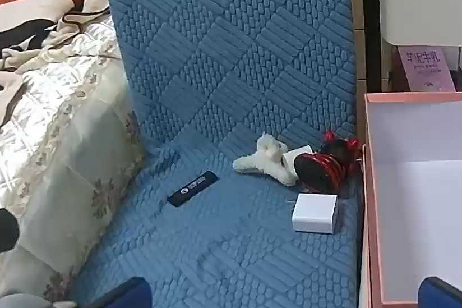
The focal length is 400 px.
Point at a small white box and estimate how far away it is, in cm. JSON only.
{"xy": [315, 214], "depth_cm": 51.3}
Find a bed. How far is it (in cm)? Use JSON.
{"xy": [15, 127], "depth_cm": 53.2}
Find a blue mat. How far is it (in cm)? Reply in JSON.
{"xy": [223, 261], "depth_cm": 50.3}
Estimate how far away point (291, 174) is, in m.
0.593
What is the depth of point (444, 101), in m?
0.538
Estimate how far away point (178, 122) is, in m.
0.667
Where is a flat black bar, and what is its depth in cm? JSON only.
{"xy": [192, 188], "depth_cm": 62.4}
